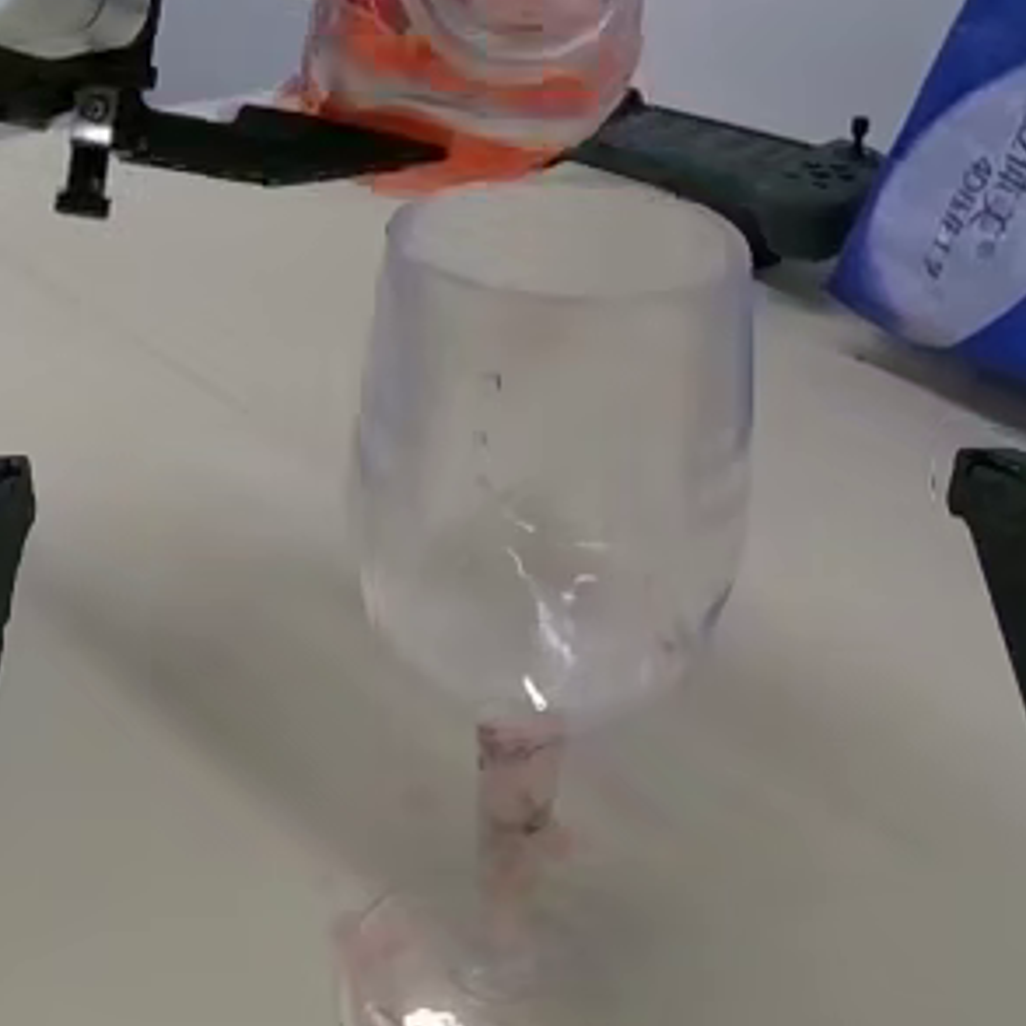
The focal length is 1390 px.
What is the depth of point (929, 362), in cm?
60.8
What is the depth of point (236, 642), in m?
0.398
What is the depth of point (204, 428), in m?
0.517
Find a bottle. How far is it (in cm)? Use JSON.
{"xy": [481, 1], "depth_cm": 26.2}
